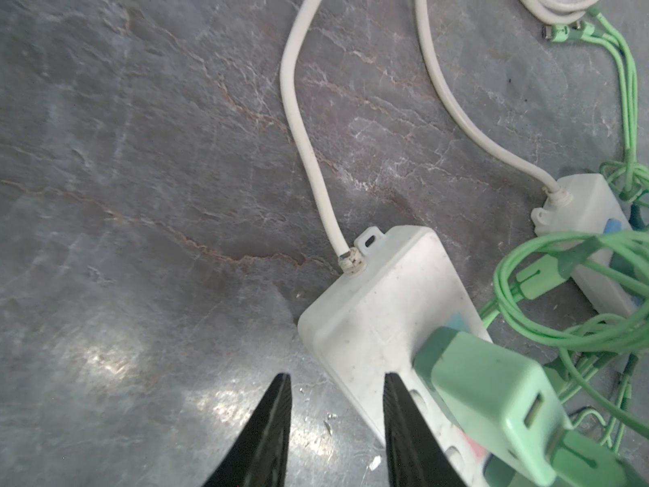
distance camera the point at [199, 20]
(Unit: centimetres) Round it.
Around 12 cm.
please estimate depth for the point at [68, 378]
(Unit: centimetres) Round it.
Around 11 cm.
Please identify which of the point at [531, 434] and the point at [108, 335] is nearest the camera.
The point at [531, 434].
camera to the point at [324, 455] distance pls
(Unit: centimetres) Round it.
Around 15 cm.
